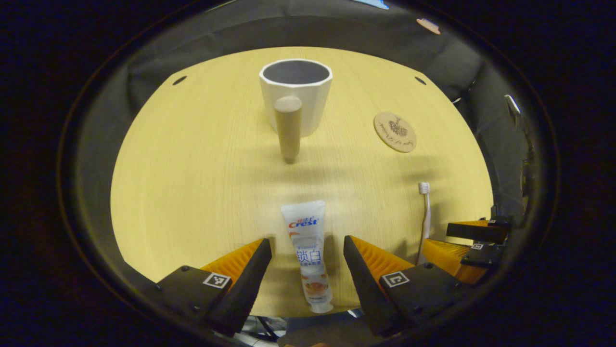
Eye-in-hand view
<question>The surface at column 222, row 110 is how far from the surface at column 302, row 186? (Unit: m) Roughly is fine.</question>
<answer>About 0.21 m, straight-line.</answer>
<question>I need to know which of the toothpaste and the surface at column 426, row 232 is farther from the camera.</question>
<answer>The surface at column 426, row 232 sits farther back.</answer>
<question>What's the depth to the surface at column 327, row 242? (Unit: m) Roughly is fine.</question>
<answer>Looks like 0.17 m.</answer>
